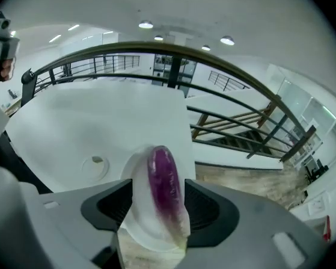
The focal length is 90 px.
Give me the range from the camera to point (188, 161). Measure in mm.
Close to 218 mm.
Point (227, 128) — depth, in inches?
Its depth is about 102.1 in.
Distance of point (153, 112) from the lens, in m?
Approximately 0.326 m.
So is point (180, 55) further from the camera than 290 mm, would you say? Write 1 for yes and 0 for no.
1
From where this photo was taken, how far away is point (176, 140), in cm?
Estimated at 25.6 cm.
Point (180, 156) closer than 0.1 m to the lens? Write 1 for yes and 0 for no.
0
